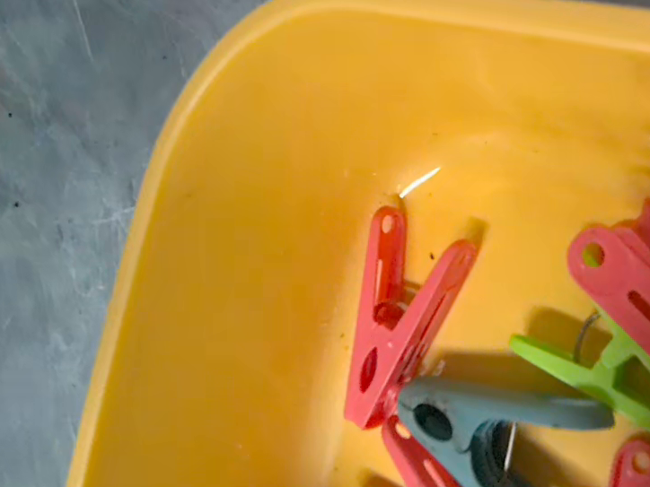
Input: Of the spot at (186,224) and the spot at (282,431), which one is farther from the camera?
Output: the spot at (282,431)
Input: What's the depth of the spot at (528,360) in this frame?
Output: around 5.4in
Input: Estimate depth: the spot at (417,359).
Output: around 6.5in
